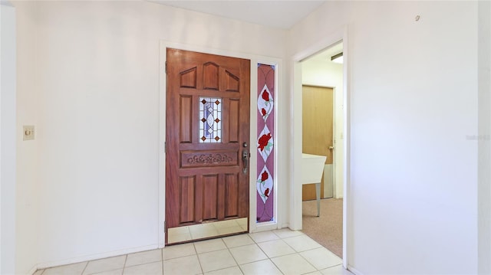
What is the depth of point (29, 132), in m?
1.81
